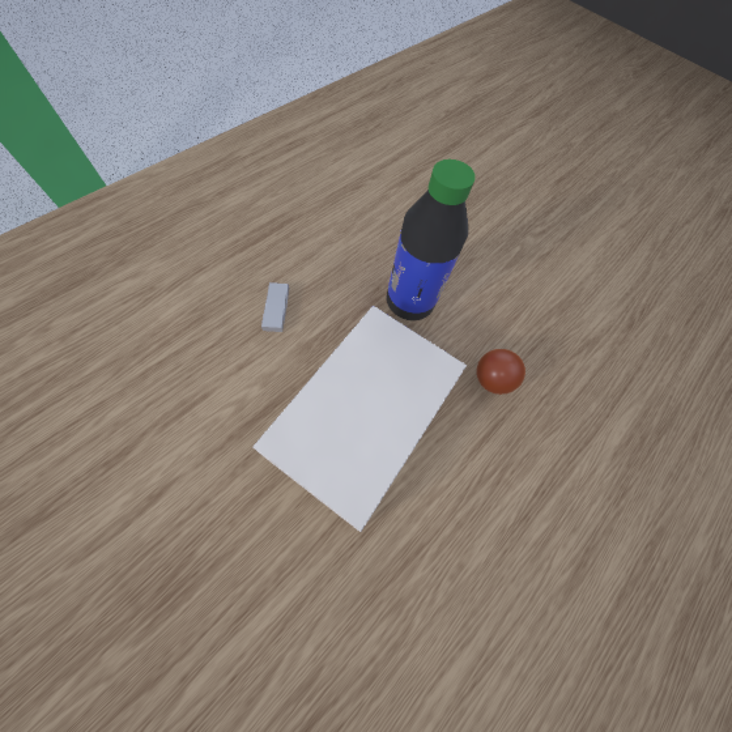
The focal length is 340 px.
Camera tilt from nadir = 24 deg
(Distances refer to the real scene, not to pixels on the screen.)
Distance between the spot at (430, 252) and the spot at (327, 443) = 0.168 m
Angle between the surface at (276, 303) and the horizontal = 0 deg
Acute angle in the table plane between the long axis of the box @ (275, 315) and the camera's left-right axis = 88 deg
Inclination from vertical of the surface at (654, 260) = 90 deg
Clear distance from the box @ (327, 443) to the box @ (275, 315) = 0.067 m
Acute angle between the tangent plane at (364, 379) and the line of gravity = 90 deg
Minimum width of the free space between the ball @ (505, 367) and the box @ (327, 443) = 0.021 m
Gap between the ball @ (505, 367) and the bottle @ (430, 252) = 0.071 m
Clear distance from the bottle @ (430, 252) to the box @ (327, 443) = 0.033 m
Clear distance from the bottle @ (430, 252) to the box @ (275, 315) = 0.104 m
